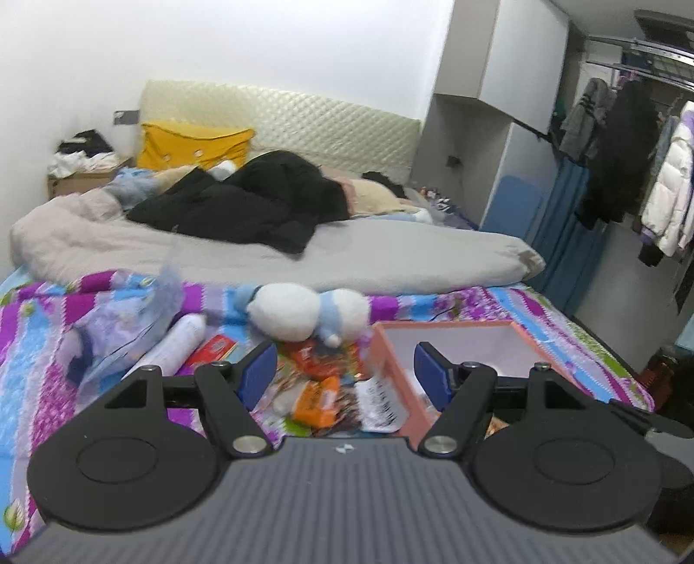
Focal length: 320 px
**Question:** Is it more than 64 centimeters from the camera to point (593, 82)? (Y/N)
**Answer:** Y

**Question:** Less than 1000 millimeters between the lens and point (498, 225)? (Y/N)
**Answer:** N

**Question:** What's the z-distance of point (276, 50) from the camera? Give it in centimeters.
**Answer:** 162.2 centimeters

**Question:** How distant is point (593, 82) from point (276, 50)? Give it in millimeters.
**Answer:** 1871 millimeters

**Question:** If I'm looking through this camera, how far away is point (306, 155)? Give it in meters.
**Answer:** 1.917 meters

